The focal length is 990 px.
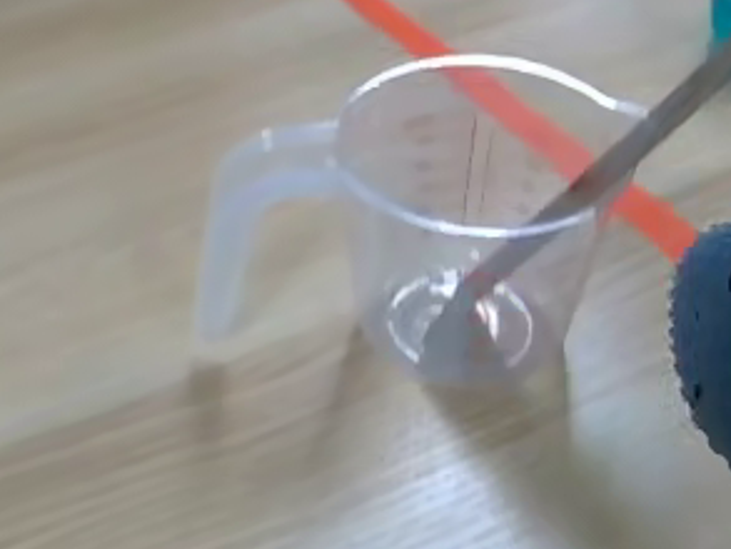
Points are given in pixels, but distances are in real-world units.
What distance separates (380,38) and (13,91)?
20.1 cm

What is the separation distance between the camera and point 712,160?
448mm

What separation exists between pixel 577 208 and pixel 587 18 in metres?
0.285

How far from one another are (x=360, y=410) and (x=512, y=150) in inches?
4.11

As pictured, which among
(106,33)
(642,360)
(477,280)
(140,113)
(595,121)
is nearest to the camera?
(477,280)

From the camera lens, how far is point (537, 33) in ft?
1.760

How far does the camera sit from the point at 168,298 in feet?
1.260

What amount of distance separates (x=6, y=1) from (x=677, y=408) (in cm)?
46.2

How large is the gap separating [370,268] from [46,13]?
1.165 feet

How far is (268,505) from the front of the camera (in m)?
0.314

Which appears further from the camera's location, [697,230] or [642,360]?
[697,230]

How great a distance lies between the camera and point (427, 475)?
12.71 inches

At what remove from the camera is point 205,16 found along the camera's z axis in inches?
22.11

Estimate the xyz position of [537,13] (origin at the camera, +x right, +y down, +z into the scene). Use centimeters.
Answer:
(9.3, -14.4, 55.1)

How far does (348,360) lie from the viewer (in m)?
0.359

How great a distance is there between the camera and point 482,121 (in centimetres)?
35.1

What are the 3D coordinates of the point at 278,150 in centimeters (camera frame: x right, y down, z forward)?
(-2.8, -3.9, 31.0)

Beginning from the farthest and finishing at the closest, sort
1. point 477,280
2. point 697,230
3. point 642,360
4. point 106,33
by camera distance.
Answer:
point 106,33 → point 697,230 → point 642,360 → point 477,280

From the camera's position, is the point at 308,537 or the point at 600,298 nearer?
the point at 308,537

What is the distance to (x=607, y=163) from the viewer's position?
289 millimetres

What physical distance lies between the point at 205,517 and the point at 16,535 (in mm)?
61

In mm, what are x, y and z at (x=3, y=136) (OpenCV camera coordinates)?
(-182, -70, 474)

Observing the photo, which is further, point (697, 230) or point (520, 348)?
point (697, 230)
